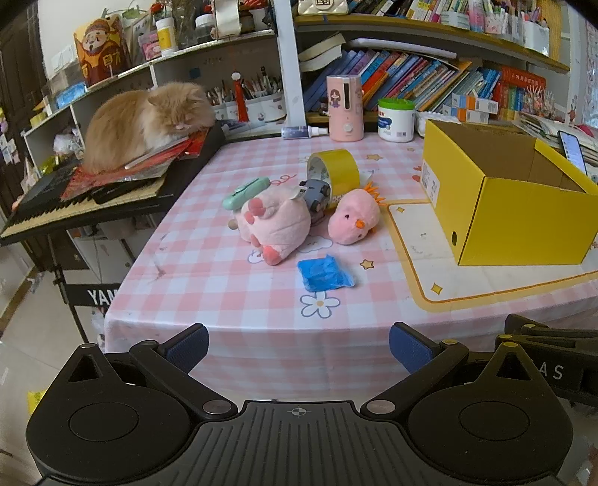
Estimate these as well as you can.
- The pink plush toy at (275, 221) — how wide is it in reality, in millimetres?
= 81
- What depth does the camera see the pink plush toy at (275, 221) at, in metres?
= 0.304
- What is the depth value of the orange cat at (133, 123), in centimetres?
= 54.8
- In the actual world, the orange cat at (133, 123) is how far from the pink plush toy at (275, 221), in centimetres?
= 54.4
